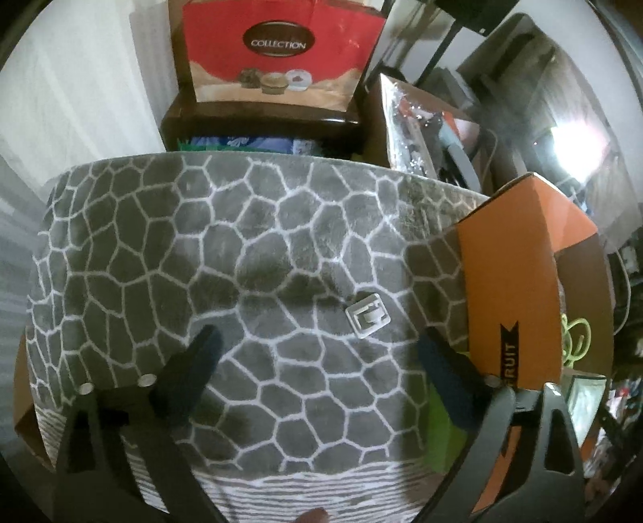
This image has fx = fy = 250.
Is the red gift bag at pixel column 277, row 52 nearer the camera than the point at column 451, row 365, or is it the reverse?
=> For the red gift bag at pixel column 277, row 52 versus the point at column 451, row 365, closer to the camera is the point at column 451, row 365.
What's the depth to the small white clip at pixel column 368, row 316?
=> In this image, the depth of the small white clip at pixel column 368, row 316 is roughly 16.1cm.
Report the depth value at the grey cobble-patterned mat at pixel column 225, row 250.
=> The camera is separated from the grey cobble-patterned mat at pixel column 225, row 250 by 15.4cm.
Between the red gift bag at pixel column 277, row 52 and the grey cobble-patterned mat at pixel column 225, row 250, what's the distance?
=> The distance separating the red gift bag at pixel column 277, row 52 and the grey cobble-patterned mat at pixel column 225, row 250 is roughly 38.6cm.
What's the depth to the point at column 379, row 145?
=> The distance from the camera to the point at column 379, row 145 comes out to 42.9cm.
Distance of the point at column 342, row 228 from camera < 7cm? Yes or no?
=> No.
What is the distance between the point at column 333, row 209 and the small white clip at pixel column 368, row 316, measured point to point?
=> Measured point to point, the point at column 333, row 209 and the small white clip at pixel column 368, row 316 are 7.9cm apart.
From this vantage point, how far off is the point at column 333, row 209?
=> Looking through the camera, the point at column 333, row 209 is about 17.8cm away.
